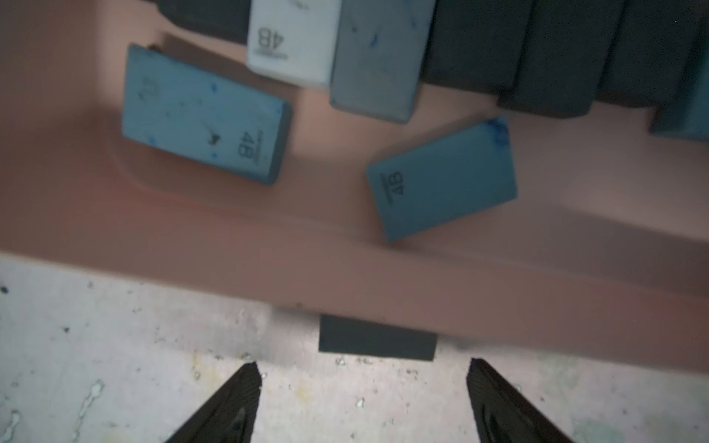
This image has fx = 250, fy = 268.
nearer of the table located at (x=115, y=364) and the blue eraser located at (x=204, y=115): The blue eraser
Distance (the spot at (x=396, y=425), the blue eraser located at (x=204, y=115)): 13.7 cm
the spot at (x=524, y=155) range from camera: 9.0 cm
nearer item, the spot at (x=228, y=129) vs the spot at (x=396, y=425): The spot at (x=228, y=129)
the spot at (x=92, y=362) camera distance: 10.4 cm
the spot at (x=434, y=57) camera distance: 7.0 cm
